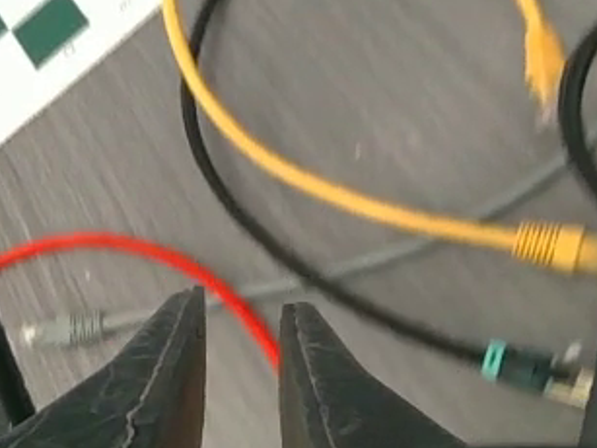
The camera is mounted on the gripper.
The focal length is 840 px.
the spot at pixel column 578, row 320 camera depth: 29.6 centimetres.
the spot at pixel column 339, row 310 camera depth: 32.5 centimetres.
the spot at pixel column 187, row 320 camera depth: 12.7 centimetres.
